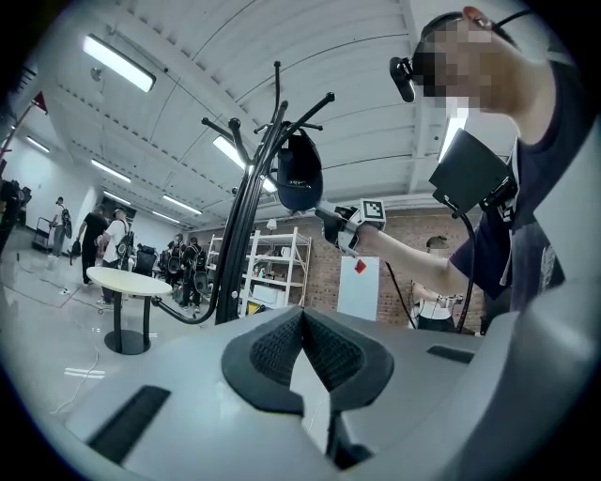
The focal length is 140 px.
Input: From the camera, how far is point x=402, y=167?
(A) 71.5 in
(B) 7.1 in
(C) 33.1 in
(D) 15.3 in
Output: (A) 71.5 in
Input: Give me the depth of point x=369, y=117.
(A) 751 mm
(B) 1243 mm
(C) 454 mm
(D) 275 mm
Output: (B) 1243 mm
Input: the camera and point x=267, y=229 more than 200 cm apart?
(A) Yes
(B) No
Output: (A) Yes
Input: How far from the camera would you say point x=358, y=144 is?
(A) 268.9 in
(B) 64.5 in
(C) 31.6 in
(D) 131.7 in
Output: (B) 64.5 in
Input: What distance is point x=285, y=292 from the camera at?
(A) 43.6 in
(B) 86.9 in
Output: (B) 86.9 in
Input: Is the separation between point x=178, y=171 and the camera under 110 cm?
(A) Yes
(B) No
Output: (B) No
